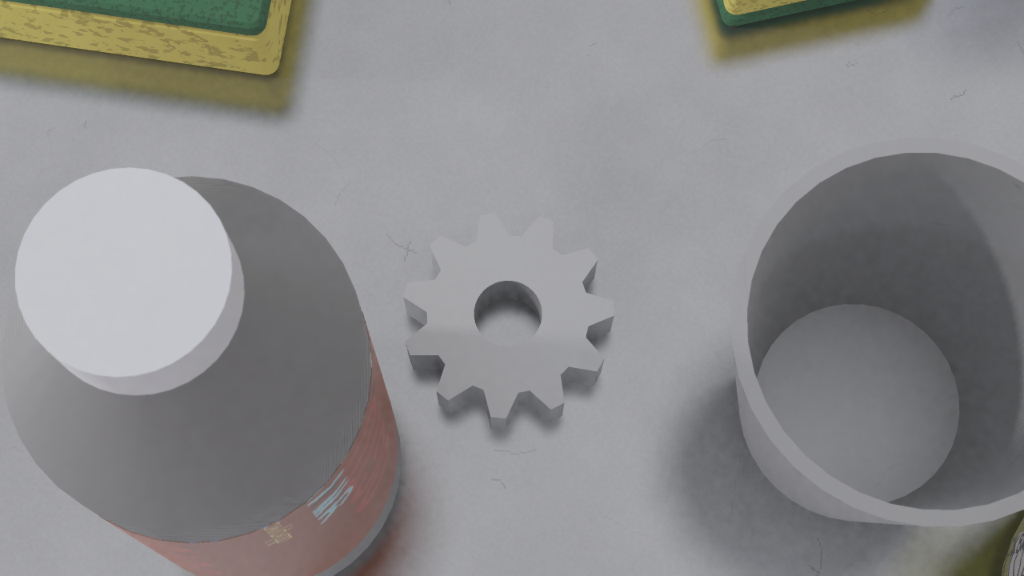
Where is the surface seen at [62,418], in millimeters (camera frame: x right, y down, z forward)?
(-69, 20, 289)

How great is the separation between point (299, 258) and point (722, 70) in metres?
0.172

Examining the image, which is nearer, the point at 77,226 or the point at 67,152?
the point at 77,226

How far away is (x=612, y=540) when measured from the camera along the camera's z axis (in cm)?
41.5

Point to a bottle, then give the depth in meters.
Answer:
[201,374], 0.276 meters

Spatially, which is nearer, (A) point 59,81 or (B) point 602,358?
(B) point 602,358

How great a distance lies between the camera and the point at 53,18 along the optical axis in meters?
0.425

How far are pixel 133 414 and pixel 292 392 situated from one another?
0.085 feet

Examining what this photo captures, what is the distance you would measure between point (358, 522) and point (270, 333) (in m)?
0.102

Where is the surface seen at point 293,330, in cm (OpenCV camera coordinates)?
(-3.4, 0.6, 29.0)

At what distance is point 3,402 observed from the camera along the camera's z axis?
16.63 inches

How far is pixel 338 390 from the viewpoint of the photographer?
30.2cm

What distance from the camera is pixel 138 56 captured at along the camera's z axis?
0.441m

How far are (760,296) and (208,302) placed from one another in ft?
0.479

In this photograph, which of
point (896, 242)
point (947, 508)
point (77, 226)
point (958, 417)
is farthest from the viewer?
point (958, 417)

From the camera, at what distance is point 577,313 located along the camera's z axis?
0.412 meters

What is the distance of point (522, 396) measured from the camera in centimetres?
41.3

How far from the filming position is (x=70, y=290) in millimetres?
259
